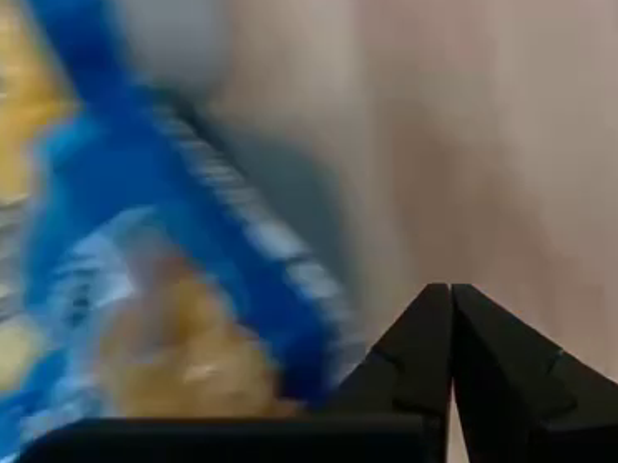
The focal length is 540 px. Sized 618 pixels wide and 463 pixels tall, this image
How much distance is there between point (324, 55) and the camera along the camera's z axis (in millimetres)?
211

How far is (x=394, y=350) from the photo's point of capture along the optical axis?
0.242 feet

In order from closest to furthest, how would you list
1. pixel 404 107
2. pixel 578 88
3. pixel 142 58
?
pixel 578 88 < pixel 404 107 < pixel 142 58

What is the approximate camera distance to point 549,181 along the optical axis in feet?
0.602

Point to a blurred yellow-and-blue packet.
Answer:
(78, 294)

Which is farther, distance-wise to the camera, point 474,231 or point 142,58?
point 142,58

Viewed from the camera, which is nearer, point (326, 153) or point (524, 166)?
point (524, 166)

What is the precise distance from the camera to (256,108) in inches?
8.85

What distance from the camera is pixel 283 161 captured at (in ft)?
0.733

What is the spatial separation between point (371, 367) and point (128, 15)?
22.0 cm

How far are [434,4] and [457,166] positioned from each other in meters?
0.061

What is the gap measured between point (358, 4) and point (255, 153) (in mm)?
72

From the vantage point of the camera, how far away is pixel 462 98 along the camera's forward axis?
192mm

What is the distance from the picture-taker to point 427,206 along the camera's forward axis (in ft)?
0.664

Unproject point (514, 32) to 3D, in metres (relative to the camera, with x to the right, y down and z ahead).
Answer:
(0.073, -0.071, 0.181)

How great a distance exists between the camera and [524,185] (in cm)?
18.7

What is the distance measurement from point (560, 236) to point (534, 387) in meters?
0.141

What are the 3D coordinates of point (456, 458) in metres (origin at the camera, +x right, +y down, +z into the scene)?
(0.060, 0.093, 0.215)
